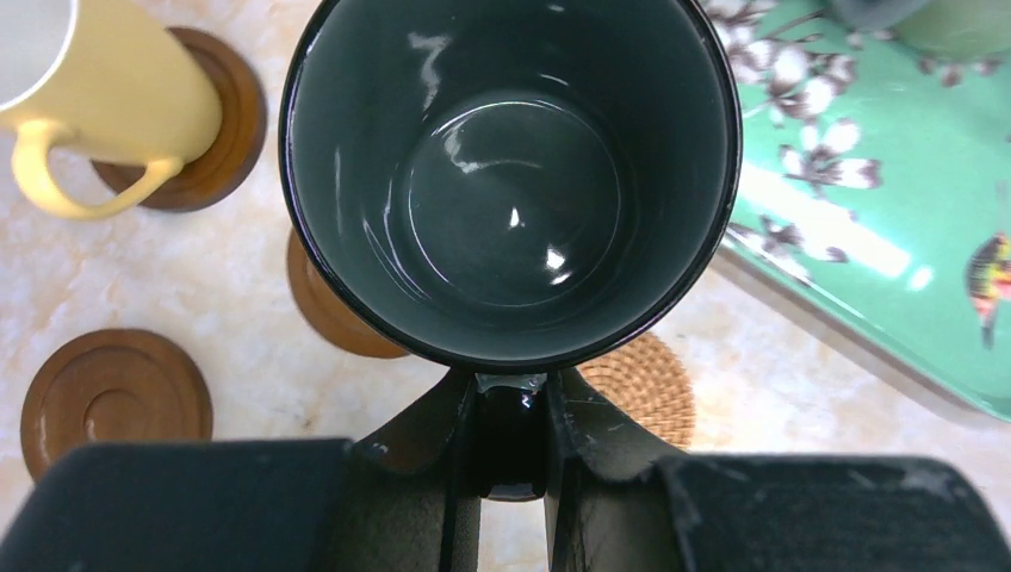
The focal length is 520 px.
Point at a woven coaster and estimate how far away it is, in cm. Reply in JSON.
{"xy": [637, 374], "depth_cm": 27.1}
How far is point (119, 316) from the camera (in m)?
0.304
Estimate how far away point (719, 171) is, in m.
0.098
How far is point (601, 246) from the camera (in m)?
0.135
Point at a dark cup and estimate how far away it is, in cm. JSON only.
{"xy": [510, 130], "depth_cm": 13.4}
